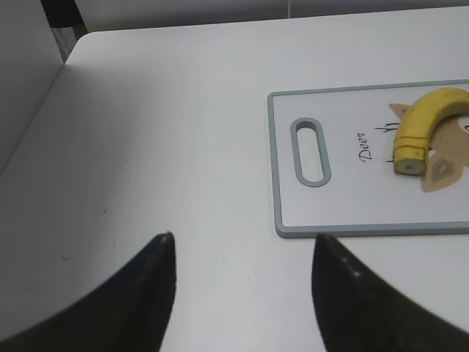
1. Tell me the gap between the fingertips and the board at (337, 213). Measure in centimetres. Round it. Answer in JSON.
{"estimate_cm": 28}
